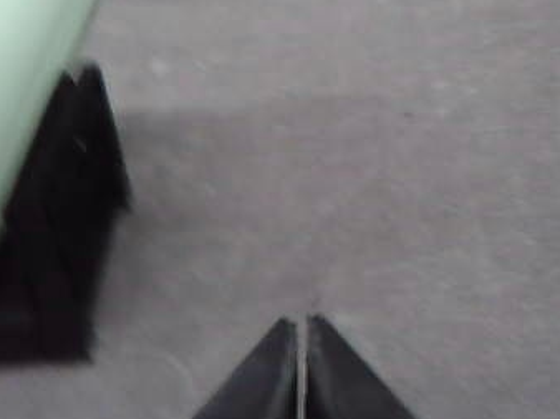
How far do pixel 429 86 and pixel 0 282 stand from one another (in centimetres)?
29.7

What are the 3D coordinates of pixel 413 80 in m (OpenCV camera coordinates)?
(0.090, -0.087, 0.498)

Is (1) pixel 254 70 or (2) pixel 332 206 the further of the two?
(1) pixel 254 70

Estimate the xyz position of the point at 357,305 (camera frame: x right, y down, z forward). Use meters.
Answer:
(0.033, 0.041, 0.322)

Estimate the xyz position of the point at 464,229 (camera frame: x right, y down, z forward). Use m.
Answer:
(0.088, 0.009, 0.357)

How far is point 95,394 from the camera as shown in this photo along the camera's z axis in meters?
0.296

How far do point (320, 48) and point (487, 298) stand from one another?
0.292 m

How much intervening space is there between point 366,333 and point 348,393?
0.704 ft

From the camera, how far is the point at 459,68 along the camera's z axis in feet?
1.661

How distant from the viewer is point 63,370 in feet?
1.012

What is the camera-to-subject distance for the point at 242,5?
64.7 centimetres

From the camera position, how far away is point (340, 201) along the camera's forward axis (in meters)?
0.387

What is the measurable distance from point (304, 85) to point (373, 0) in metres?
0.170

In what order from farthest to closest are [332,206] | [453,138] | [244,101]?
[244,101]
[453,138]
[332,206]

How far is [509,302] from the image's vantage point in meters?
0.314

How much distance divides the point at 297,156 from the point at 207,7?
0.276m

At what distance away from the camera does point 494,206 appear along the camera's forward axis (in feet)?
1.218

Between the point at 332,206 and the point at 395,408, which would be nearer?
the point at 395,408

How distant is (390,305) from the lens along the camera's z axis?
0.320 meters

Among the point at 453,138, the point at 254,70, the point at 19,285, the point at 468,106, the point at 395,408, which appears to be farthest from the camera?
the point at 254,70

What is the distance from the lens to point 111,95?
52.0 centimetres

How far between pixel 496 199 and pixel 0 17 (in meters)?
0.251

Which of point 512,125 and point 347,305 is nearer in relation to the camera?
point 347,305
